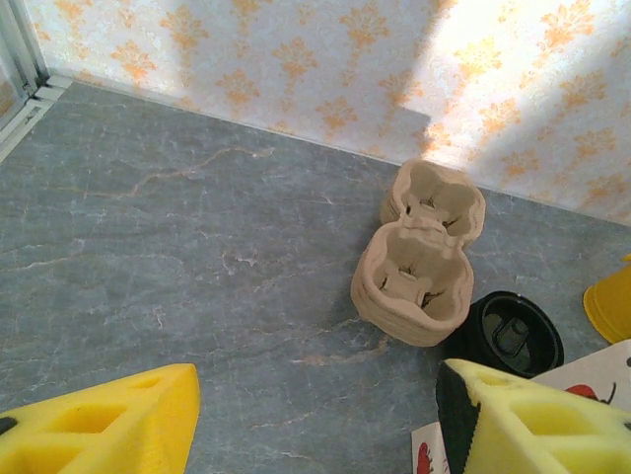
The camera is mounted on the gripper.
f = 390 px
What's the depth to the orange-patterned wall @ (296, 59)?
49.5 centimeters
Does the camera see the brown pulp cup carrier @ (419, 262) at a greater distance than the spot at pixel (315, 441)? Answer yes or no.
yes
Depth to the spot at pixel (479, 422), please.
7.0 centimeters
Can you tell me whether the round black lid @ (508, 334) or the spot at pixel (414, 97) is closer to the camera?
the round black lid @ (508, 334)
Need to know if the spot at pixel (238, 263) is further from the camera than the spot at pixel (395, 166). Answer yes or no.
no
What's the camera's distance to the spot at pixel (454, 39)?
45.2 centimeters
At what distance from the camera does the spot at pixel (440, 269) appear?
39.7 centimeters
